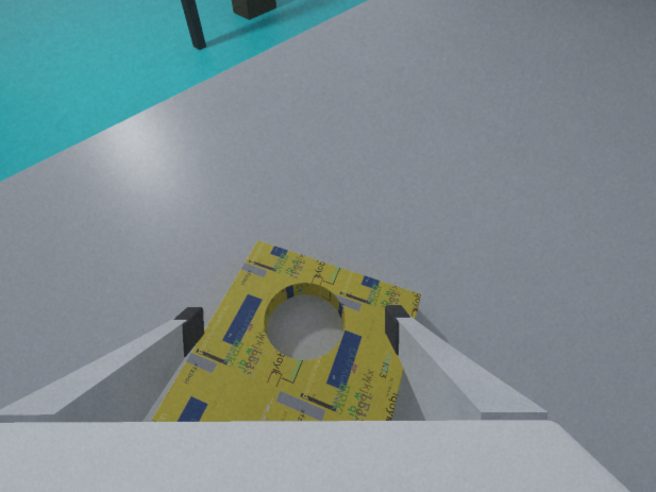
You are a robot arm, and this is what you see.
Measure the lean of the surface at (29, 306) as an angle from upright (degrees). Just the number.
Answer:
90
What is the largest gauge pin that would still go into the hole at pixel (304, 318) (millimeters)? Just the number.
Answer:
46
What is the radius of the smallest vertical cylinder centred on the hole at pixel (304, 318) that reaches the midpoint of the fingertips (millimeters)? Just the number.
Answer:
19
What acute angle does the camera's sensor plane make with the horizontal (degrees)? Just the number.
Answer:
35
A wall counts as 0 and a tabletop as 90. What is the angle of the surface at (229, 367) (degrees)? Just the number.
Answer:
90
